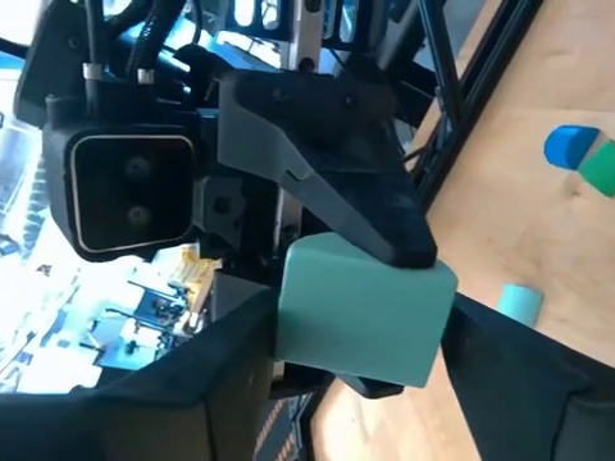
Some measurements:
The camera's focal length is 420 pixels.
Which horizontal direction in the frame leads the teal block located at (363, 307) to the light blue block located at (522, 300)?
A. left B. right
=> B
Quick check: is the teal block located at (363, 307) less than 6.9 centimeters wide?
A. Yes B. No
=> A
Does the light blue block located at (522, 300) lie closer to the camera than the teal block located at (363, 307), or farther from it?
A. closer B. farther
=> B
